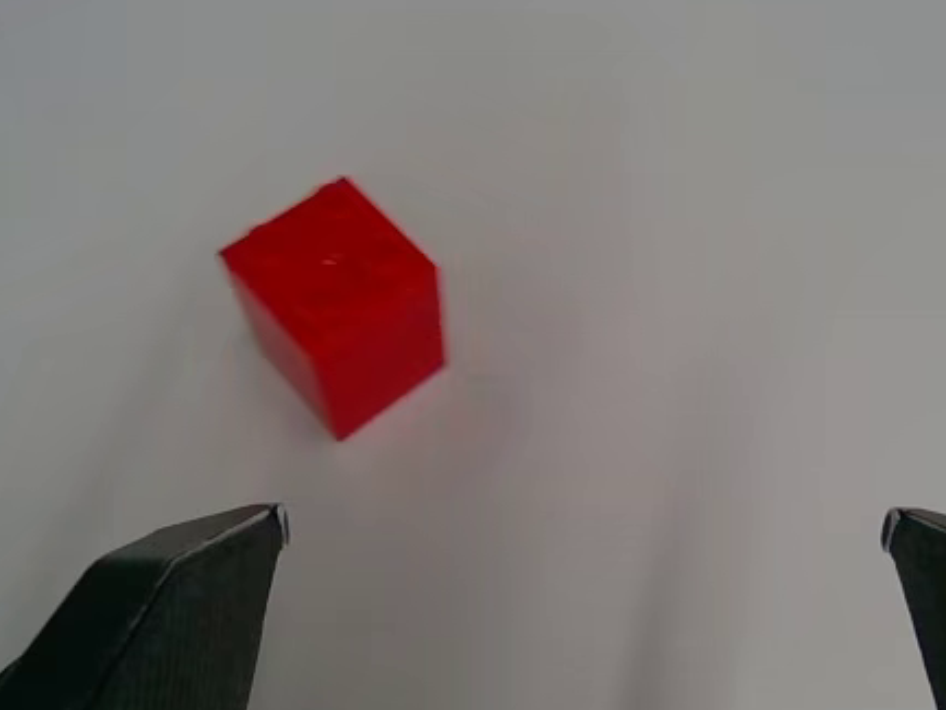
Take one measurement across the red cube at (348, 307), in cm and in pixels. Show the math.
Actual size ≈ 4.7 cm
Edges: (281, 214), (409, 391)
Size in the image = √((409 - 281)² + (391 - 214)²) = 218 px
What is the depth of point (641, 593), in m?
0.18
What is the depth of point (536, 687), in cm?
17.4
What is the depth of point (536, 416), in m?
0.20
